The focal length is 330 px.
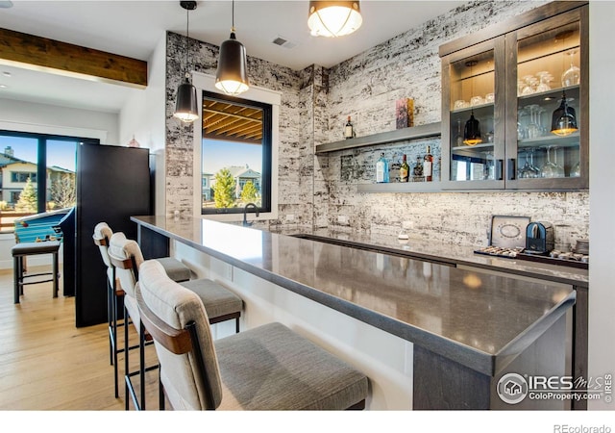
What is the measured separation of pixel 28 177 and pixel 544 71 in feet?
24.5

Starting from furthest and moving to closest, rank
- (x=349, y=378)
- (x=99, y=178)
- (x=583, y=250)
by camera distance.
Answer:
(x=99, y=178) > (x=583, y=250) > (x=349, y=378)

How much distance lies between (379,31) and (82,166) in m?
3.18

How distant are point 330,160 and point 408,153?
121 cm

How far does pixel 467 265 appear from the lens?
213cm

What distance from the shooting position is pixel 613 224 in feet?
4.35

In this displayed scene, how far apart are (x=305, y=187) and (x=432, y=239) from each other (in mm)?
1812

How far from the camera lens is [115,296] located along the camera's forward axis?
6.64 ft

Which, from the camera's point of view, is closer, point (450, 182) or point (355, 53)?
point (450, 182)

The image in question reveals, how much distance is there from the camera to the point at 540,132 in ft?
6.89

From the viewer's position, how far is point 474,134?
7.94 feet

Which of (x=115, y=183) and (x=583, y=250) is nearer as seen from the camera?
(x=583, y=250)

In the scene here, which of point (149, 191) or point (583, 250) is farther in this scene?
point (149, 191)

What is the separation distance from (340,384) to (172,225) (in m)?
1.77

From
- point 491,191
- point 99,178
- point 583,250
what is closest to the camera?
point 583,250

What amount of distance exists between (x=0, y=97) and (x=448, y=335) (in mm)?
7404

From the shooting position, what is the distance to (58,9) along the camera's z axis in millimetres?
2881

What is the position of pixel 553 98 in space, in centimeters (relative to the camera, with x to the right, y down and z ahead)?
(152, -73, 204)

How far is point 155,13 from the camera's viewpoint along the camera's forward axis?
2947 mm

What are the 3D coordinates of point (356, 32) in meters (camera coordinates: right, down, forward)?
(0.49, -1.83, 3.28)

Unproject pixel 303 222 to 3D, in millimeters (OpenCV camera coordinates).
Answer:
(-56, 81, 4301)

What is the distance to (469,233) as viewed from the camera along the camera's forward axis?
279cm

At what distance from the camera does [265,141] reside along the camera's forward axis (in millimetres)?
4176
